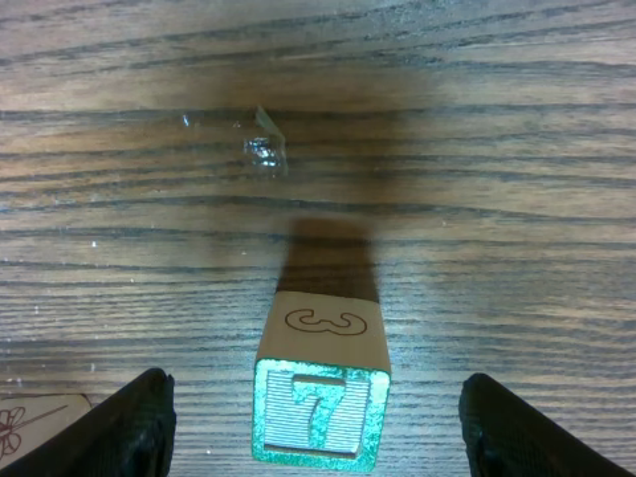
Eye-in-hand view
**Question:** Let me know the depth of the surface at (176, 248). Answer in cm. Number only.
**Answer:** 11.7

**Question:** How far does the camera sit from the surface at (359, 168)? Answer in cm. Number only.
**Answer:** 10.7

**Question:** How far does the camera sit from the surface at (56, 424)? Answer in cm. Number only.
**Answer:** 12.5

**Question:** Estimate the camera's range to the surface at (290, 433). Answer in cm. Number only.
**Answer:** 9.6

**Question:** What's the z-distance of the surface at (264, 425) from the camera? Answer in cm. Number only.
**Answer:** 9.6

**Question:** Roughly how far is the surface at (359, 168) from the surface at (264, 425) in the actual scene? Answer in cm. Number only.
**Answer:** 6.4

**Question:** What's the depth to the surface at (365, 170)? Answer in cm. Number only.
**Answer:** 10.7

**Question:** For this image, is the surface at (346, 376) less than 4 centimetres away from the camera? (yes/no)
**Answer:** No.

